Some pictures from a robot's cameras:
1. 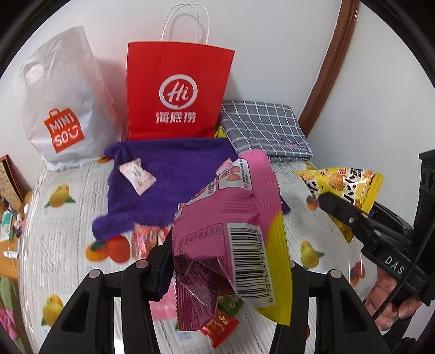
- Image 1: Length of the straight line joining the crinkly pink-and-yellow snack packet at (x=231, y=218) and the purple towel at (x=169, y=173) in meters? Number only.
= 0.308
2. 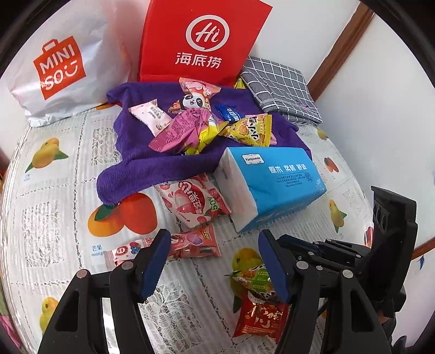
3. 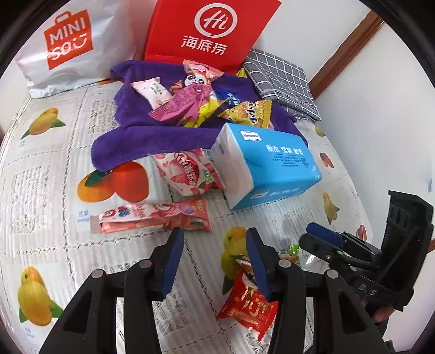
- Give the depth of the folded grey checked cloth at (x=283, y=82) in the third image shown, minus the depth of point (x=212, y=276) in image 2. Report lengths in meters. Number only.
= 0.249
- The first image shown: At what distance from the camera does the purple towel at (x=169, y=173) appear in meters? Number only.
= 0.360
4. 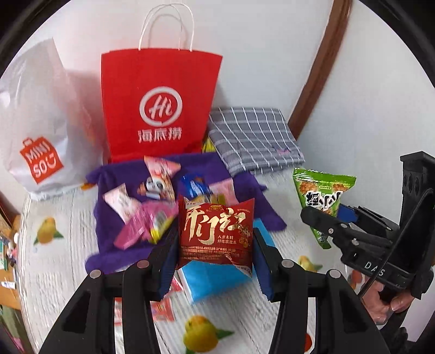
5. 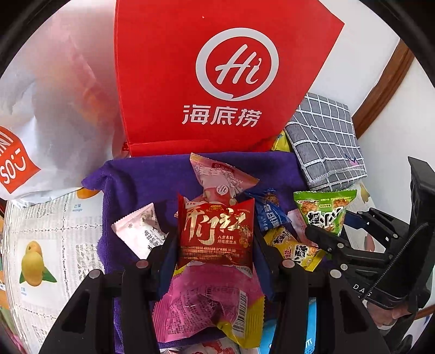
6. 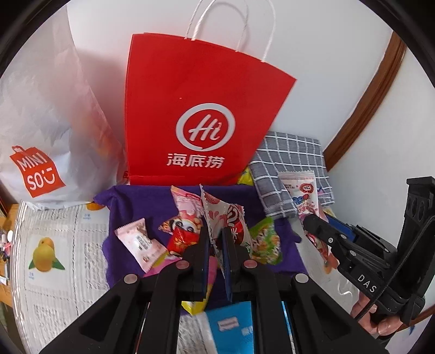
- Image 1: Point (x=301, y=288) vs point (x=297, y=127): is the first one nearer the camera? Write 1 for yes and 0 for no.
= 1
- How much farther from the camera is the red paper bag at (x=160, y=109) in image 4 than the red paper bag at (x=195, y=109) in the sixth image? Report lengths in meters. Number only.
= 0.091
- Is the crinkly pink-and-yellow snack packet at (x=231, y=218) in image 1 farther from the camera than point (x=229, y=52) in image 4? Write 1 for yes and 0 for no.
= 0
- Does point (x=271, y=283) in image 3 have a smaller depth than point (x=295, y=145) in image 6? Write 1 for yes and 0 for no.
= 1
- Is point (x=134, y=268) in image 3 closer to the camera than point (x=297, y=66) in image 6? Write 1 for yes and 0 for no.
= 1
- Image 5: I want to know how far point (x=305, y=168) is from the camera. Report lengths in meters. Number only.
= 0.243
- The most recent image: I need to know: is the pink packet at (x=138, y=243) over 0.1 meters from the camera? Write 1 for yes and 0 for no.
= 1
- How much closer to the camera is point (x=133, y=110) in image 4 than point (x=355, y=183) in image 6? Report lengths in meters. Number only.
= 0.228
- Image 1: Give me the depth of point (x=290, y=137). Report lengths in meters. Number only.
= 0.536
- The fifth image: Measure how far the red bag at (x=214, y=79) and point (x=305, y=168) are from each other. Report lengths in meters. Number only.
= 0.196
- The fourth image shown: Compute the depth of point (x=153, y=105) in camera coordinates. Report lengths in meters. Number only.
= 0.275
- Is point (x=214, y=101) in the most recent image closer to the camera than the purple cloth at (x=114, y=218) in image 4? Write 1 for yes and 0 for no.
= 1
